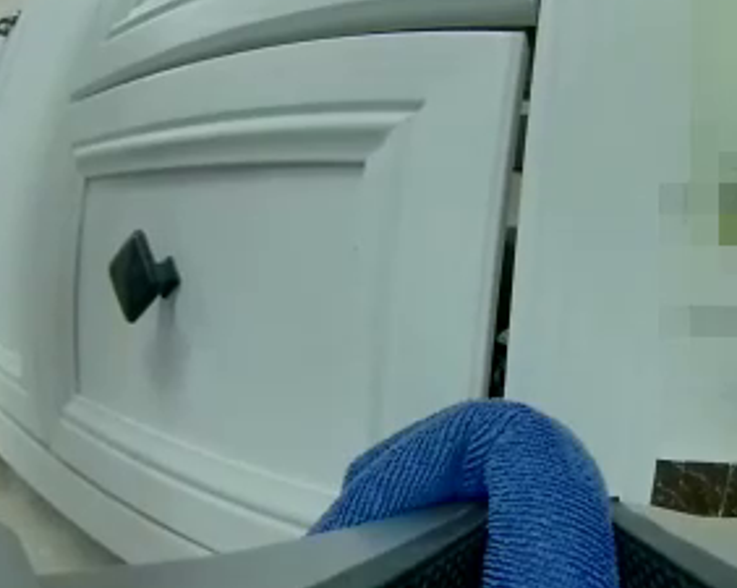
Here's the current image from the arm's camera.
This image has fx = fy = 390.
What's the range from the camera to the point at (223, 364)? (in inches) Just the number.

6.6

What depth would a depth sensor at the camera report for the fluted corner post at (591, 98)? (in inches) Just the number.

3.7

Distance of the point at (584, 563) from the lens? (in inches) Just the number.

2.6

Is the point at (416, 19) further away from the camera than the point at (257, 236)?

no

How far off is the point at (252, 194) from whoever took this picture? (in inches) Just the number.

6.2

Can you see whether the point at (505, 56) or the point at (678, 291) is farther from the camera?

point at (505, 56)

How far is the point at (678, 291) to the fluted corner post at (591, 98)? (in inches) Just the number.

2.5

